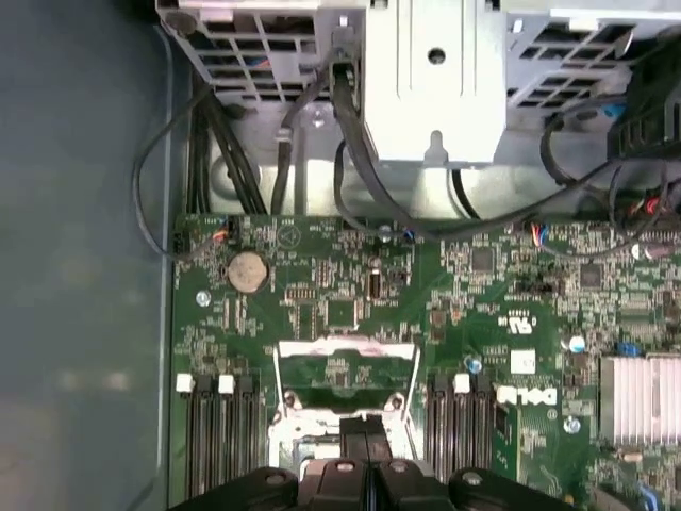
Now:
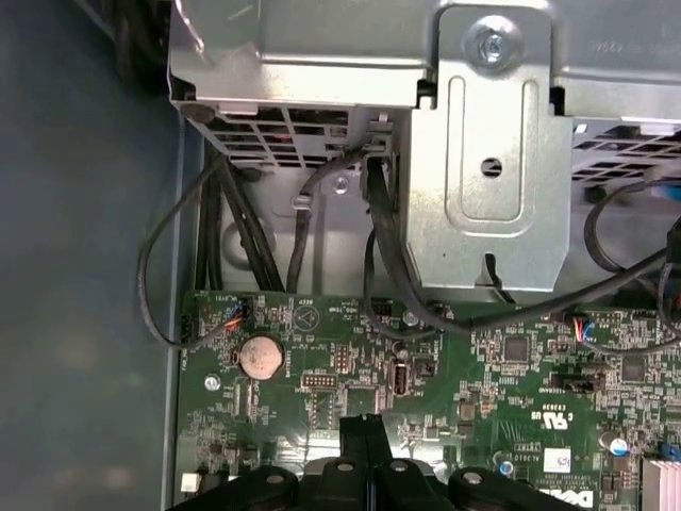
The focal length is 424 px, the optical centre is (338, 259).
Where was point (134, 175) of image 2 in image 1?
[127, 89]
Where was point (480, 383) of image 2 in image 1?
[450, 293]
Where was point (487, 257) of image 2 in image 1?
[435, 133]
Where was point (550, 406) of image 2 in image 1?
[515, 311]
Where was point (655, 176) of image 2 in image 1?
[599, 92]
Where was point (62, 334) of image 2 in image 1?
[66, 203]
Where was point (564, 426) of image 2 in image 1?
[528, 330]
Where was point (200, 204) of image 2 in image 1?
[189, 140]
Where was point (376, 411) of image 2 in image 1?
[355, 321]
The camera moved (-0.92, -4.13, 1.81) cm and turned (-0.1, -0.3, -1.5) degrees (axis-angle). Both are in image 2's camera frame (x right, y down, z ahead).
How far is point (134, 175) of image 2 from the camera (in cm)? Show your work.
In image 1: (127, 89)
Lens distortion: small
With the camera's turn undone = (127, 89) rotated by (0.1, 0.3, 1.5) degrees = (134, 83)
Disparity in y = 83 - 175 = -92 px
Pixels from centre = 83 - 259 = -176 px
Depth = (focal length × move down - pixels from centre × move ahead) / disparity = (424 × (-4.13) - (-176) × 1.81) / (-92) = (-1751.12 - (-318.56)) / (-92) = -1432.56 / (-92) = 15.6 cm
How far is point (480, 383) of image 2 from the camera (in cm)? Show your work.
In image 1: (450, 293)
Lens distortion: small
With the camera's turn undone = (450, 293) rotated by (0.1, 0.3, 1.5) degrees = (451, 295)
Disparity in y = 295 - 383 = -88 px
Pixels from centre = 295 - 259 = 36 px
Depth = (focal length × move down - pixels from centre × move ahead) / disparity = (424 × (-4.13) - 36 × 1.81) / (-88) = (-1751.12 - 65.16) / (-88) = -1816.28 / (-88) = 20.6 cm
